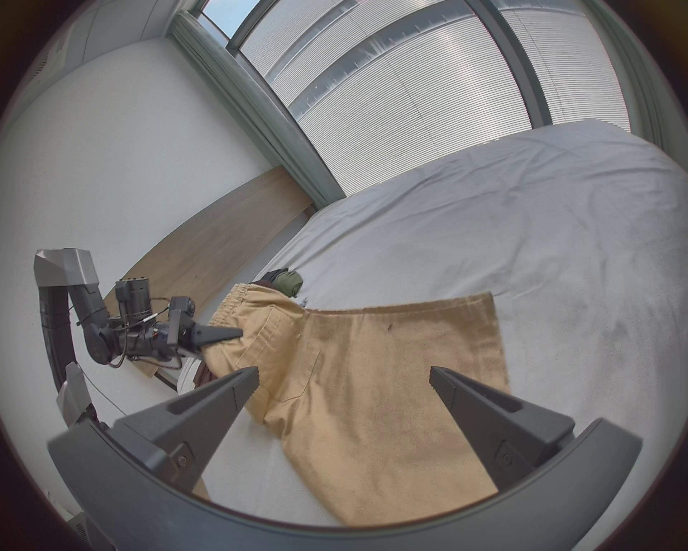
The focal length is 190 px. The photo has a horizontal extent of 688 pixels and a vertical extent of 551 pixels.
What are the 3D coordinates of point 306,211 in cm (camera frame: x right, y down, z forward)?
(-29.0, -49.8, 139.8)

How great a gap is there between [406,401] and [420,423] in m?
0.03

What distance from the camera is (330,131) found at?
107.4 centimetres

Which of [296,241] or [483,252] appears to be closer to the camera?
[483,252]

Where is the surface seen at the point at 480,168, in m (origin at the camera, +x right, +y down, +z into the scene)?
(0.452, -0.355, 0.474)

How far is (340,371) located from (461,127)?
127.0 centimetres

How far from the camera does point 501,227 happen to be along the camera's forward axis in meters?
0.26

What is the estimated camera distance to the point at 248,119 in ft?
3.32

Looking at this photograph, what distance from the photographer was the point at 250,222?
103.9 centimetres

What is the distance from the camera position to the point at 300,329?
0.33 m

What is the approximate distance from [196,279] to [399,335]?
3.174 feet

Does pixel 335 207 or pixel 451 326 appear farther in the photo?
pixel 335 207

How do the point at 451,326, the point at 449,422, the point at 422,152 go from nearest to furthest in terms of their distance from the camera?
the point at 449,422, the point at 451,326, the point at 422,152

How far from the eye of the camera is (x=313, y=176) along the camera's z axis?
122.6 cm

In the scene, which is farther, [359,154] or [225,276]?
[359,154]

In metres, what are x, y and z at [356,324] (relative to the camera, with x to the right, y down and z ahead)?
(0.020, 0.081, 0.302)

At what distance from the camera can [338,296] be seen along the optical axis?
0.41m

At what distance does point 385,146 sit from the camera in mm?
1014

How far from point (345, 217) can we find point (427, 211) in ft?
1.47

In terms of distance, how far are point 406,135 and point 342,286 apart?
1.06 meters

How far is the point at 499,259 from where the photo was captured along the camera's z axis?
0.739 feet

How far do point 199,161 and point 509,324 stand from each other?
1493 millimetres

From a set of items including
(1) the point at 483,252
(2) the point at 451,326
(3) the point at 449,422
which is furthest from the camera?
(1) the point at 483,252
